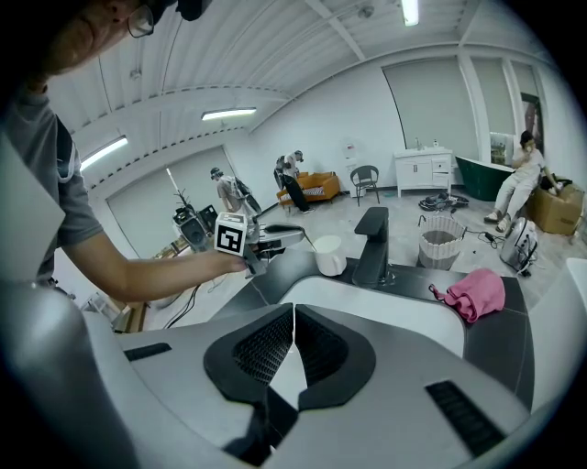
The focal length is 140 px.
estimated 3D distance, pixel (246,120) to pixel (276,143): 1.10 m
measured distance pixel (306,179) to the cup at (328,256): 3.42 m
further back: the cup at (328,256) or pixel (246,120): Pixel (246,120)
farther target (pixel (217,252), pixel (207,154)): Pixel (207,154)
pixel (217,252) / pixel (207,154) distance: 4.26 m
